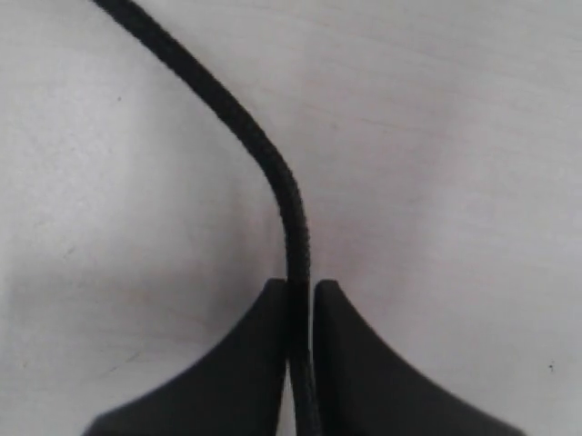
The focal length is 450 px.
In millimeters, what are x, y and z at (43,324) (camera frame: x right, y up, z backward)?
(-63, -32, -116)

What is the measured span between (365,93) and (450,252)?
0.178 ft

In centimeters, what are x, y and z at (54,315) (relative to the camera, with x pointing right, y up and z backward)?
(-6.1, -2.9, -11.6)

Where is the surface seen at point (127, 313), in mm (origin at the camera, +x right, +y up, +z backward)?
(-43, -30, -119)

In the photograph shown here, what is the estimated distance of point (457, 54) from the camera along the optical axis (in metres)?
0.128

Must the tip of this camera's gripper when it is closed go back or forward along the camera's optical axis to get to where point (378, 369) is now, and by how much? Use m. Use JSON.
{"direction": "back", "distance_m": 0.045}

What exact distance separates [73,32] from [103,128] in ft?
0.077

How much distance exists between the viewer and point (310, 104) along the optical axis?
0.400ft

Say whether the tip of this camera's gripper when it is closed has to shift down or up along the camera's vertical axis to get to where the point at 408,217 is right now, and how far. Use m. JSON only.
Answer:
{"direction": "up", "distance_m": 0.029}

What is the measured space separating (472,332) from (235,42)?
0.111m

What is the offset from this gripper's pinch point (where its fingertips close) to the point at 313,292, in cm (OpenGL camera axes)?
(0.5, 0.8, -0.8)

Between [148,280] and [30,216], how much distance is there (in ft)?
0.107

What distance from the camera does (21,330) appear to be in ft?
0.377

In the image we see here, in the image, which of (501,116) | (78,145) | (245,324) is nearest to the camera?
(245,324)

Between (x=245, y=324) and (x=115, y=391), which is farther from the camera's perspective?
(x=115, y=391)

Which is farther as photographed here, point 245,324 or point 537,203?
point 537,203

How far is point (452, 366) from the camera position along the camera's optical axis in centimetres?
14.0

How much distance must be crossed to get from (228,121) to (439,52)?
6.3cm

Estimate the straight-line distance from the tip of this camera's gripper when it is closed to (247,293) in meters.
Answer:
0.016

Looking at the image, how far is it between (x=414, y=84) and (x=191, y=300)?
8.6 cm

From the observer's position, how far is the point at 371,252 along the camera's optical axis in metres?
0.131

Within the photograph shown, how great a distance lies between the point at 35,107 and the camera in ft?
0.358

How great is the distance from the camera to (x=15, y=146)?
109 millimetres

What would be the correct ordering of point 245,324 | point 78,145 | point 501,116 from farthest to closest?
1. point 501,116
2. point 78,145
3. point 245,324

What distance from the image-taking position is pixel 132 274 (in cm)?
11.8

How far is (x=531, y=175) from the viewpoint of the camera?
138 mm
